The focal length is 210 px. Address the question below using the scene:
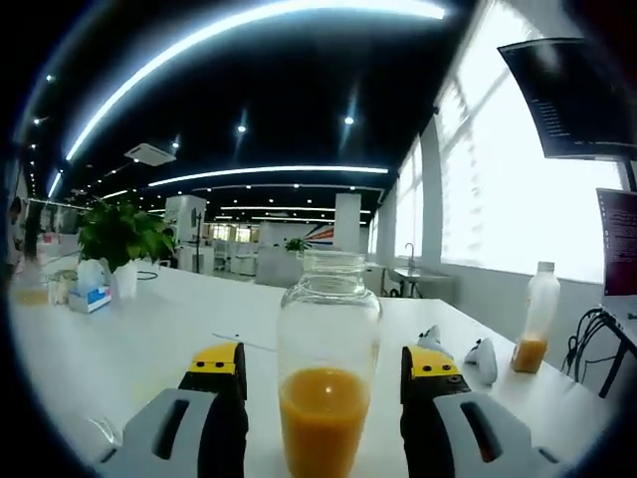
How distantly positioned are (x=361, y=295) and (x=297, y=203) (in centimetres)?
496.1

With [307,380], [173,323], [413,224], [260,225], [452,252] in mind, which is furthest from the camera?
[260,225]

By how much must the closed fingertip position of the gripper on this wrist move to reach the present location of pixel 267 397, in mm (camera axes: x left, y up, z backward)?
(95, -153, -99)

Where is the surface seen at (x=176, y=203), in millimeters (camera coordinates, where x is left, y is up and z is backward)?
(3762, 1055, -4165)

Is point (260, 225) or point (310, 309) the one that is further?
point (260, 225)

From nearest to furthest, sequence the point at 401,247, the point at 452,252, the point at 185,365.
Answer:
1. the point at 185,365
2. the point at 452,252
3. the point at 401,247

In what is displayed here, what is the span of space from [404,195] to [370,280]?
174.4cm

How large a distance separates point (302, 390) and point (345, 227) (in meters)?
4.652

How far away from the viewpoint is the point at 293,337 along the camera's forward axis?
111mm

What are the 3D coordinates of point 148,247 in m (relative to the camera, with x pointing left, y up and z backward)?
(0.538, -0.004, -0.462)

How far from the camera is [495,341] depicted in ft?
1.248

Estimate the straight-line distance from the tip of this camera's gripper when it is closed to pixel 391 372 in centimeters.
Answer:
26.7

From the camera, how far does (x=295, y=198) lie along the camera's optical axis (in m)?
4.892

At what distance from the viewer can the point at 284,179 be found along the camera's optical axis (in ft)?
15.399

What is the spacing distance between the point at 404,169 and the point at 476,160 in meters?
2.479

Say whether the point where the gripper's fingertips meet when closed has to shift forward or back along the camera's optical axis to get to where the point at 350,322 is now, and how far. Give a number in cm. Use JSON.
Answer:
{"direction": "back", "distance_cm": 2.0}

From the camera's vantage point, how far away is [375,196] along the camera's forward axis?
486.8cm

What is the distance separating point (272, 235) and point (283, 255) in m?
2.161

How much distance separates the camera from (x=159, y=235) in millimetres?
506

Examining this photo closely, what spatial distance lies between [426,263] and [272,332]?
2263mm

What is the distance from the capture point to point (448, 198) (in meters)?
1.863

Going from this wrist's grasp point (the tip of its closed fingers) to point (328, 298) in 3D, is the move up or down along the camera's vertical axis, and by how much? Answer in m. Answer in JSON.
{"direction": "up", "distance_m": 0.028}

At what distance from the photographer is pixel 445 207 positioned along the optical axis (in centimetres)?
193.2

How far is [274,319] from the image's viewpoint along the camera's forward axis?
0.550 m

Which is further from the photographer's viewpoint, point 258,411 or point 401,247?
point 401,247

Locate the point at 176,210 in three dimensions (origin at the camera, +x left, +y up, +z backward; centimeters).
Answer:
(370.8, 86.9, -413.0)

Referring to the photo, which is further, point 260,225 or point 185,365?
point 260,225
